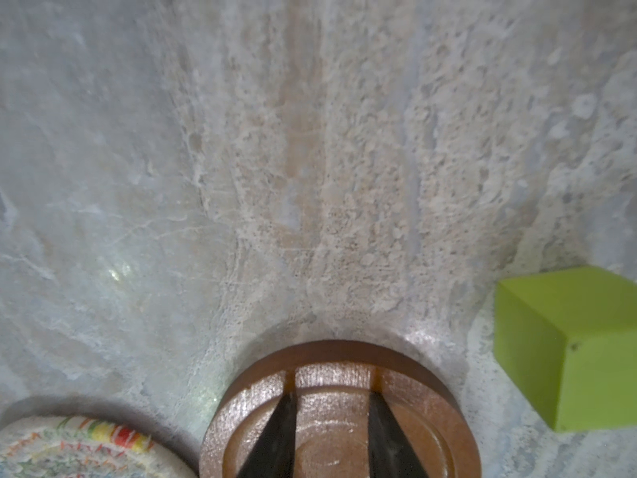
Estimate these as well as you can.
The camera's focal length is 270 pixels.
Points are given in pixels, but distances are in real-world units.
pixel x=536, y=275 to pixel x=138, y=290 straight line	14 cm
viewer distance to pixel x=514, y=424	10 cm
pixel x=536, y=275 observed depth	8 cm
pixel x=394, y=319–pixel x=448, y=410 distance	3 cm
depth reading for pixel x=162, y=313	10 cm
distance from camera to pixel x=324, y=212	9 cm
